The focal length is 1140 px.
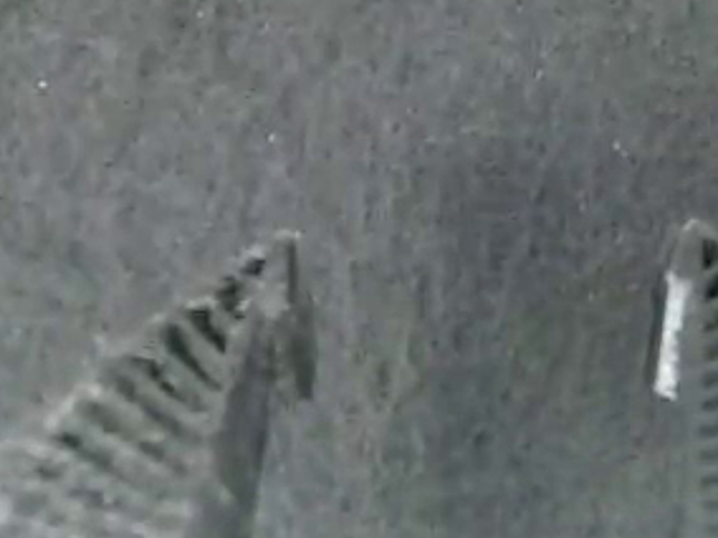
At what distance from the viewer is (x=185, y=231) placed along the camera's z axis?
0.151 m

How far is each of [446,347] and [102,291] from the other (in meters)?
0.045

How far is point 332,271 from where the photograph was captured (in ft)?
0.488

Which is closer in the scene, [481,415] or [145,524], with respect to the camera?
[145,524]

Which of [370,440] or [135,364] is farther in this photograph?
[370,440]

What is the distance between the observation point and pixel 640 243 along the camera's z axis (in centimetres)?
14.4

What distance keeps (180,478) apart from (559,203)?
2.53 inches

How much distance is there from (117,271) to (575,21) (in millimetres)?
67

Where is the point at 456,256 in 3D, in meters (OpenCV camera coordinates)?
(0.012, -0.002, 0.147)

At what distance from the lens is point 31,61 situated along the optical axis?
0.495 ft

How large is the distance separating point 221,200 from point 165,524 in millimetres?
60

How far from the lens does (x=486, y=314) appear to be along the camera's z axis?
0.482ft

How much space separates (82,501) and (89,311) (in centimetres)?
5.7

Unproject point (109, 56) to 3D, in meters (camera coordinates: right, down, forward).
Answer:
(-0.033, -0.028, 0.150)

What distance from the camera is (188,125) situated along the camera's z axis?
149 mm

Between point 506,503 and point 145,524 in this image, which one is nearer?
point 145,524

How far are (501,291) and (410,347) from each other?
0.045 feet

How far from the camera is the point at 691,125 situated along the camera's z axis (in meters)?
0.141

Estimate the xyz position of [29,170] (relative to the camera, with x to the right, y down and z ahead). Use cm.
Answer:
(-4.3, -1.3, 15.3)

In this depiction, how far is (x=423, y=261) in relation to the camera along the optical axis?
0.147 m

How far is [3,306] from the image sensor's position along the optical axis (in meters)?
0.155
